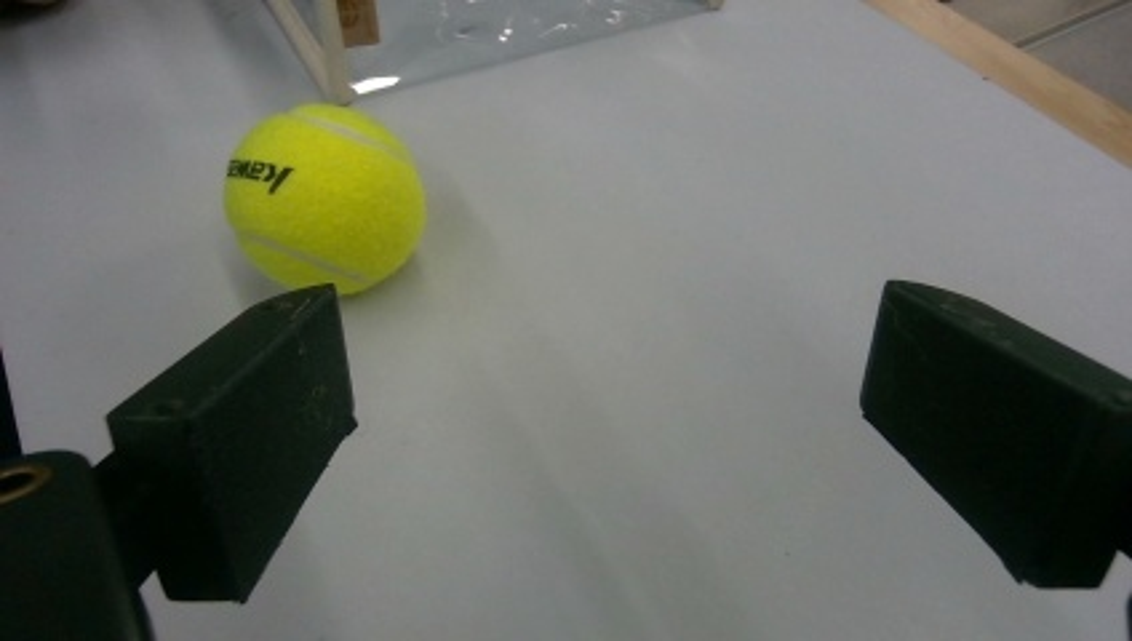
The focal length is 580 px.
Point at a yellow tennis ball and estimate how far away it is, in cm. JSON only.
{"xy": [324, 196], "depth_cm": 18.3}
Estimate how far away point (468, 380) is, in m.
0.21
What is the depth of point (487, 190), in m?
0.27
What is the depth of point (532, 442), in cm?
20.1
